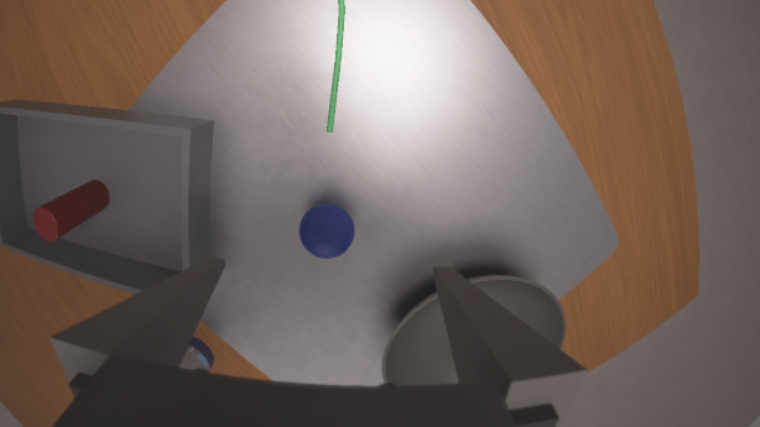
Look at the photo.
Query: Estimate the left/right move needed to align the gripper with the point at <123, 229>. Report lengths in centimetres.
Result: 20.8 left
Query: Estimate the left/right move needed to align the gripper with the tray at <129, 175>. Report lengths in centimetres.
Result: 19.0 left
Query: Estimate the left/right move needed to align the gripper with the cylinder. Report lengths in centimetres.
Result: 21.8 left
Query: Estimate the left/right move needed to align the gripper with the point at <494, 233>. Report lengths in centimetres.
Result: 13.2 right
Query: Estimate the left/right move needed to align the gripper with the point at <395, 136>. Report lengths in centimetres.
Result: 4.2 right
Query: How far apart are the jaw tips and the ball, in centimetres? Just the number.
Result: 11.6
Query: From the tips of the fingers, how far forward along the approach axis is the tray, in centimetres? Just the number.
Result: 14.9
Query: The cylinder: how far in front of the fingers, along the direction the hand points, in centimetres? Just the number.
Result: 9.3
